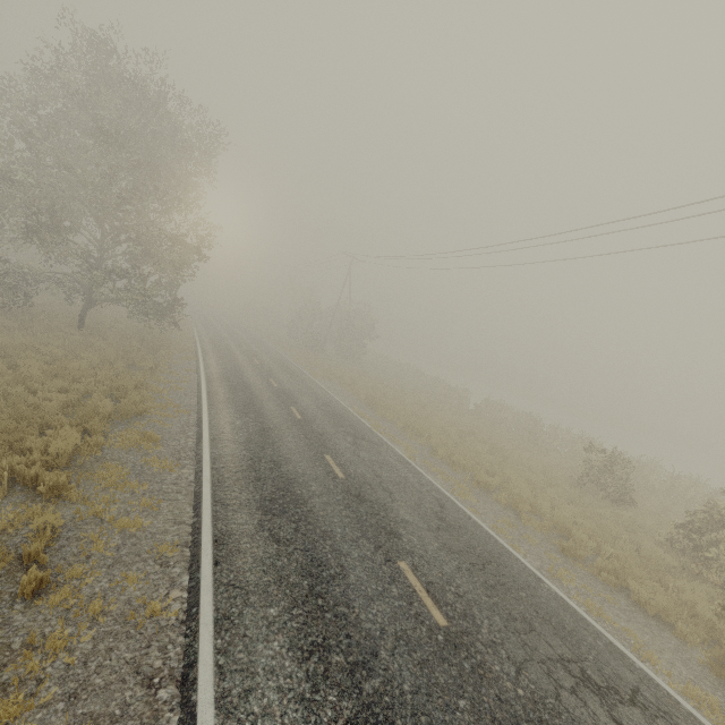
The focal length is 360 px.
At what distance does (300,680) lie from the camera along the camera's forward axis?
14.8ft

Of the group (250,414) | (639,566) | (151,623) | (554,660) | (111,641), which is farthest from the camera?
(250,414)

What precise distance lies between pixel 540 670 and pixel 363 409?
612 inches

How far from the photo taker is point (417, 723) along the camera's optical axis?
4.33 meters

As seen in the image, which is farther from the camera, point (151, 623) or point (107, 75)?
point (107, 75)

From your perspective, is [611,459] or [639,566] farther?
[611,459]

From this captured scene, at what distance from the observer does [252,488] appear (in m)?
8.65

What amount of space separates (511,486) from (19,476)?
14697 millimetres

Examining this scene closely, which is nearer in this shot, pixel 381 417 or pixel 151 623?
pixel 151 623

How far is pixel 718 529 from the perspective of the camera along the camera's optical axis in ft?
34.4

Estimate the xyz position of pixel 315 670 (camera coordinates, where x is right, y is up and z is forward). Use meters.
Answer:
(-0.61, -3.97, 4.68)

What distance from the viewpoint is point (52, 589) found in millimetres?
5035

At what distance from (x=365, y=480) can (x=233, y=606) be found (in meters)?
5.65

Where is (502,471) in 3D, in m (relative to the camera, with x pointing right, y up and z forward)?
(6.25, -4.88, 16.19)

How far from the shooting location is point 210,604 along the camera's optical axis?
5.30 meters

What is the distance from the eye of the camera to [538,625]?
6.60m

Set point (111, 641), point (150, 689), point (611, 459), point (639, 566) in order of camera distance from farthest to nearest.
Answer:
1. point (611, 459)
2. point (639, 566)
3. point (111, 641)
4. point (150, 689)

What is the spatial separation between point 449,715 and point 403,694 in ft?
1.91

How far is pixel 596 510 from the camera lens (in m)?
13.7

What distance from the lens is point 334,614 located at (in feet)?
18.4

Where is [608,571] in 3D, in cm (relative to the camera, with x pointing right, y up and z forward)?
(640, -543, 941)

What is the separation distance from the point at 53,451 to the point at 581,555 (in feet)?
43.1
